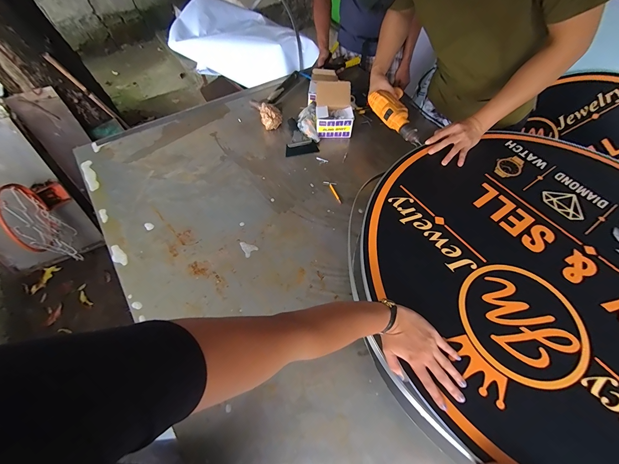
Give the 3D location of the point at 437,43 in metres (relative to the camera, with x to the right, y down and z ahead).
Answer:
(0.383, -0.562, 0.824)

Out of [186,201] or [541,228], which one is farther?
[186,201]

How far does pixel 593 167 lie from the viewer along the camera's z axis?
76.4cm

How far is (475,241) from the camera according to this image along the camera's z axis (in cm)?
64.7

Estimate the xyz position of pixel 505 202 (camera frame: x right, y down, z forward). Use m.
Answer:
(0.503, -0.075, 0.708)

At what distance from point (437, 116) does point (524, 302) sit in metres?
0.784

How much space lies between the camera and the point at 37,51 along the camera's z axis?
1342 millimetres

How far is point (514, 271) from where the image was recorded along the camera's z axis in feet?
1.986

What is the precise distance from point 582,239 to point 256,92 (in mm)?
1185

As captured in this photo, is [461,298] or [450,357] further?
[461,298]

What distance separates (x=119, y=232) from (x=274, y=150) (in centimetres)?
56.5

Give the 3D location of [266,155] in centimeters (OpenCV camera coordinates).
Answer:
(-15.8, -28.0, 101.0)

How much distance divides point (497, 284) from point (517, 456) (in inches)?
11.71

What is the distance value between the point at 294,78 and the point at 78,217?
144.1cm

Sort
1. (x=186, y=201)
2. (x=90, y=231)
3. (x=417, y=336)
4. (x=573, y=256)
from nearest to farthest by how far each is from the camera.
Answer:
1. (x=417, y=336)
2. (x=573, y=256)
3. (x=186, y=201)
4. (x=90, y=231)

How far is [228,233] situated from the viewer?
0.817m

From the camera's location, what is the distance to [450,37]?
0.778 m

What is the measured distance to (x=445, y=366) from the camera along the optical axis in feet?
1.568

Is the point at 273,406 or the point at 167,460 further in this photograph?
the point at 273,406

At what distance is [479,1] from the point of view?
0.669m

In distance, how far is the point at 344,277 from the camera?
757mm

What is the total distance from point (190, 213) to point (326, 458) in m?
0.719

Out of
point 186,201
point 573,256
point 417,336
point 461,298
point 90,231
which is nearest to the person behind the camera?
point 417,336
